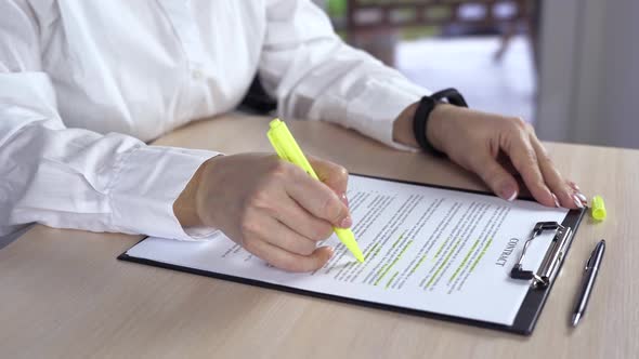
the yellow highlighter pen at (302, 162) vs the clipboard bigger = clipboard
true distance the white document at (403, 250) to the metal clipboard clip at (549, 257) (inches) = 4.2
the shirt cuff at (155, 191) aperture needed (inches) = 2.8
